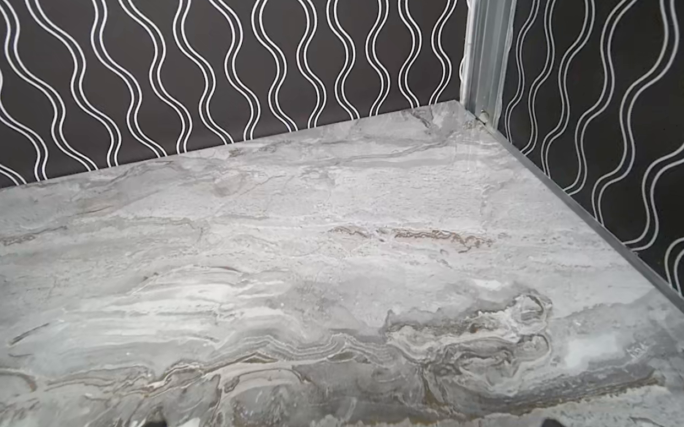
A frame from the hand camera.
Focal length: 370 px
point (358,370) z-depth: 208 millimetres.
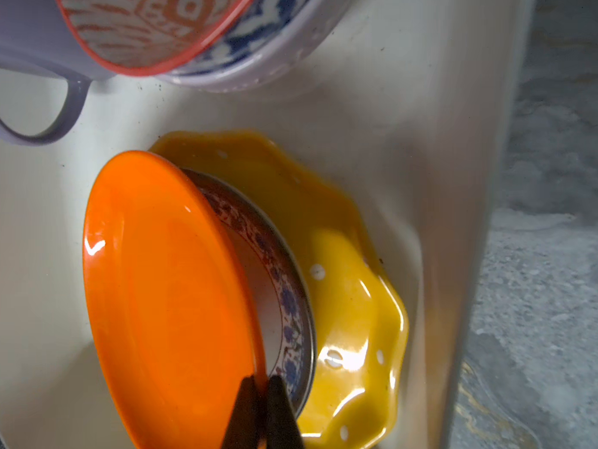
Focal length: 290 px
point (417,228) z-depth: 147 millimetres.
